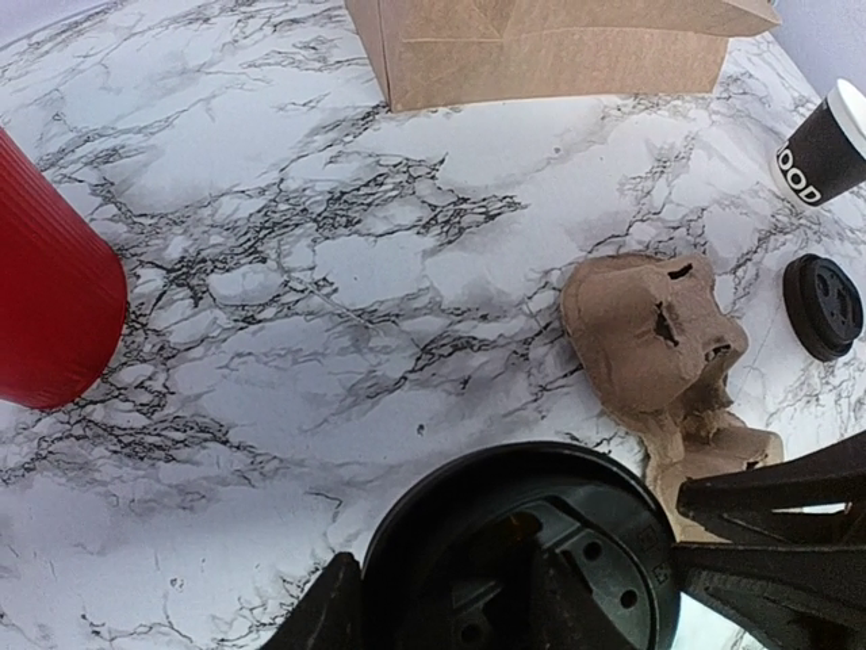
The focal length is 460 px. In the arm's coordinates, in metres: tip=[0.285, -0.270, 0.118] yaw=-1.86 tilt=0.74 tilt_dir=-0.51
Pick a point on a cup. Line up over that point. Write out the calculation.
Cup: pixel (819, 163)
Spot straight below the gripper: (443, 569)
Error right in the picture ~ 0.335 m
Error up in the picture ~ 0.237 m
Picture right, in the arm's axes = (cos(yaw), sin(yaw)) = (cos(-1.86), sin(-1.86)) = (-0.285, -0.958)
Picture up, in the arm's axes = (-sin(yaw), cos(yaw)) = (0.958, -0.285)
Move = error right * picture right + error up * picture up = 0.335 * (-0.285, -0.958) + 0.237 * (0.958, -0.285) = (0.132, -0.388) m
New position = tip + move = (0.285, -0.270) + (0.132, -0.388) = (0.417, -0.658) m
Distance to move = sqrt(0.132**2 + (-0.388)**2) = 0.410 m
Lined up already (within 0.02 m)? 0.410 >= 0.02, so no
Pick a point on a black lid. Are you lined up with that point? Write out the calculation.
Black lid: pixel (822, 298)
Spot straight below the gripper: (443, 569)
Error right in the picture ~ 0.310 m
Error up in the picture ~ 0.122 m
Picture right, in the arm's axes = (cos(yaw), sin(yaw)) = (cos(-1.86), sin(-1.86)) = (-0.285, -0.958)
Picture up, in the arm's axes = (-sin(yaw), cos(yaw)) = (0.958, -0.285)
Move = error right * picture right + error up * picture up = 0.310 * (-0.285, -0.958) + 0.122 * (0.958, -0.285) = (0.029, -0.332) m
New position = tip + move = (0.285, -0.270) + (0.029, -0.332) = (0.314, -0.602) m
Distance to move = sqrt(0.029**2 + (-0.332)**2) = 0.333 m
Lined up (within 0.02 m)? 0.333 >= 0.02, so no
